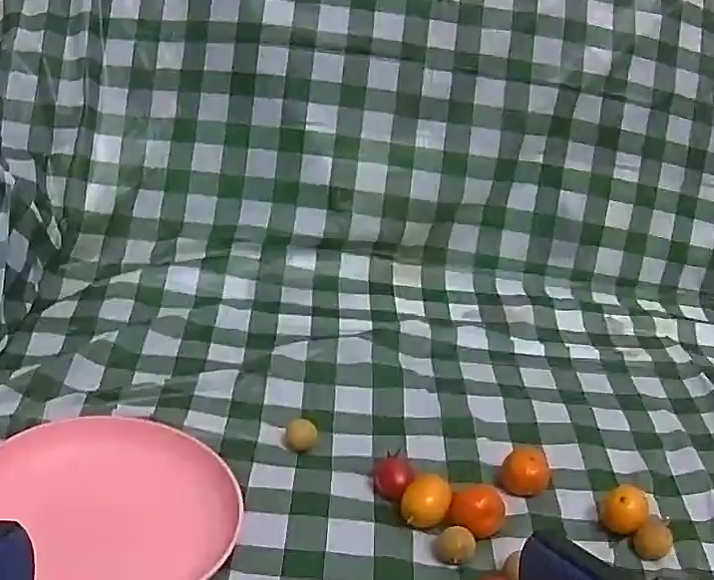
**Question:** Nearer to camera: the surface at column 237, row 207, or the surface at column 574, row 388?
**Answer:** The surface at column 574, row 388

**Question:** How far is the surface at column 495, row 408 from where the picture was taken?
**Answer:** 26.7 inches

**Question:** Measure how far the surface at column 55, row 219 and the surface at column 194, row 552 are from each other.
**Answer:** 17.5 inches

**Question:** Tell me whether the surface at column 55, row 219 is closer to the camera than the surface at column 194, row 552. True or false?
**Answer:** False

**Question:** please estimate depth for the surface at column 262, row 80
**Answer:** 32.6 inches

**Question:** Is the surface at column 43, row 73 less than 40 inches from the camera? True or false?
**Answer:** True

**Question:** what is distance between the surface at column 237, row 207 and the surface at column 574, row 388
**Answer:** 16.5 inches

